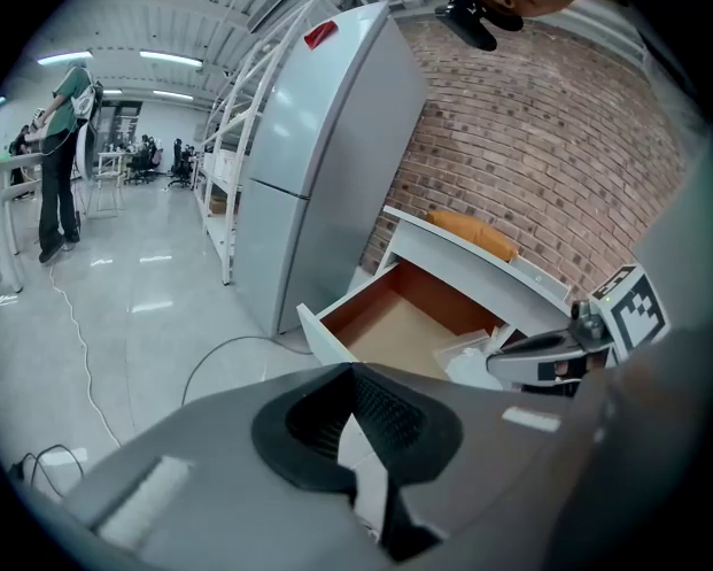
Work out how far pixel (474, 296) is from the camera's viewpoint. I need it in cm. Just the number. 30.8
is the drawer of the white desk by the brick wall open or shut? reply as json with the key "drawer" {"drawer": "open"}
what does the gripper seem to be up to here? moving something in or out of a drawer
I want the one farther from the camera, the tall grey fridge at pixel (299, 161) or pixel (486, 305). tall grey fridge at pixel (299, 161)
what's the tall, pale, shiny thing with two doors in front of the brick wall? a fridge
